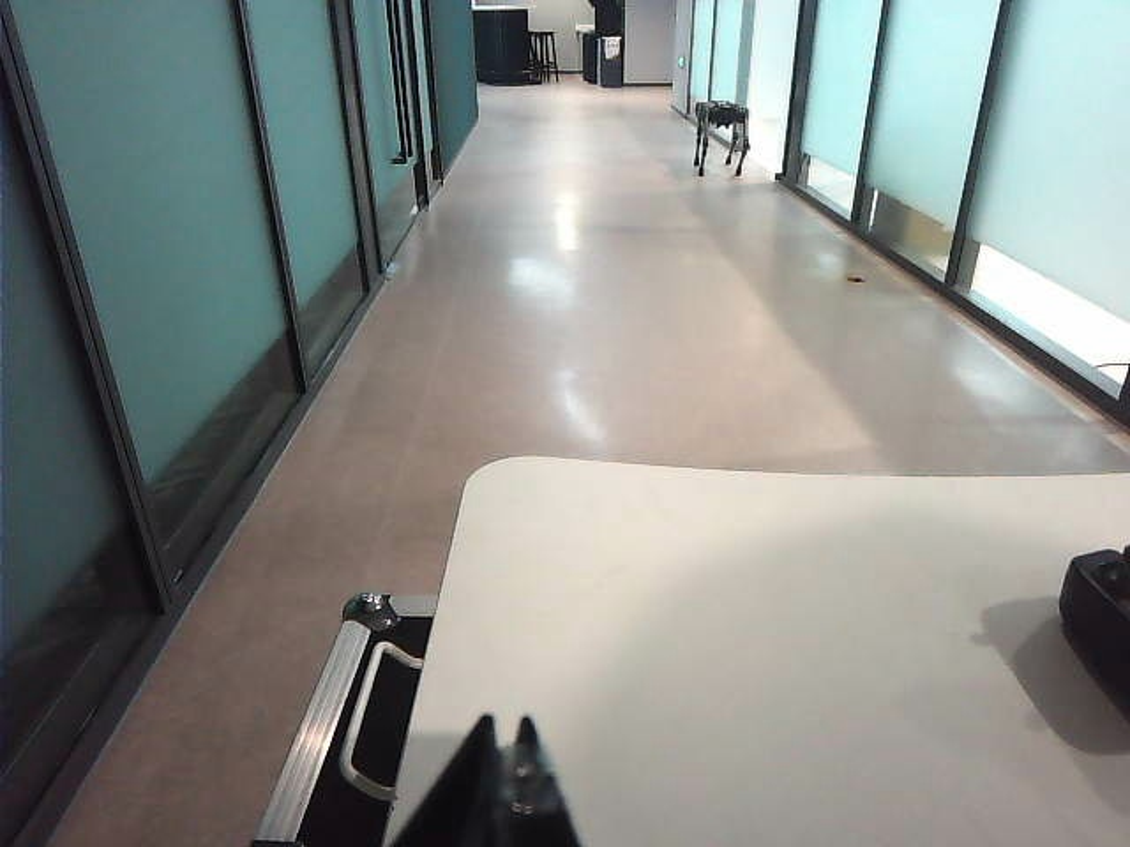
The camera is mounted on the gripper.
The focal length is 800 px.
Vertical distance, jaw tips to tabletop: 234 mm
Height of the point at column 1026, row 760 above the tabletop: 0 mm
